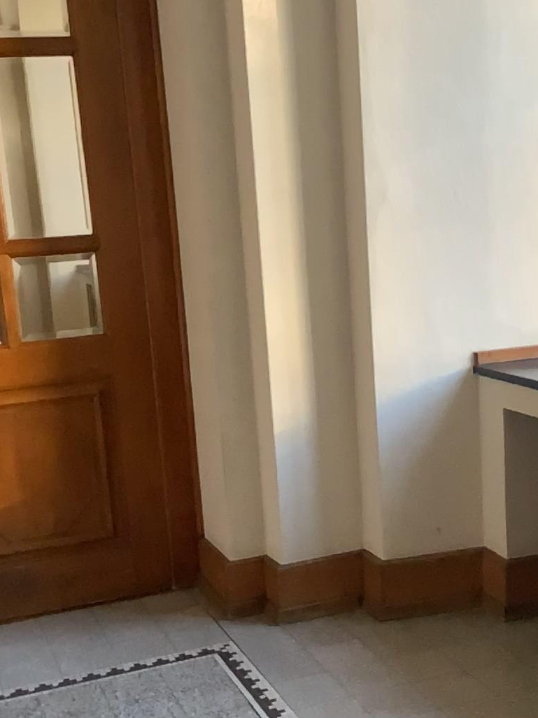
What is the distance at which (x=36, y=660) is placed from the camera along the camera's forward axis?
3.87 meters

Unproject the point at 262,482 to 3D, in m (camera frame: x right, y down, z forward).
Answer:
(-0.02, 0.45, 4.08)

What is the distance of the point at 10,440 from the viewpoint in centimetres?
424

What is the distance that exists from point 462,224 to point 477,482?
93cm

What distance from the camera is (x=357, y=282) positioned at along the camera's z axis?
3.90 m

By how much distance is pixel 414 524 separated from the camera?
4.07 metres

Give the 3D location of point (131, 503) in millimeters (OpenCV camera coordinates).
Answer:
(-547, 573, 4433)

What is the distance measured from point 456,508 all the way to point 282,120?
1.53 meters

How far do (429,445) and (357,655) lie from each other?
799 millimetres

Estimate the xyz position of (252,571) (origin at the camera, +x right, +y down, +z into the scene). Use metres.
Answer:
(-0.06, 0.79, 4.14)

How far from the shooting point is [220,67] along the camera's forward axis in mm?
3918

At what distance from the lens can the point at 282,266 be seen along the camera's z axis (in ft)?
13.1

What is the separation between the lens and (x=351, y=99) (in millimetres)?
3839

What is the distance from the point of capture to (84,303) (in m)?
4.28

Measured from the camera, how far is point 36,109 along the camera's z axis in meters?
4.12
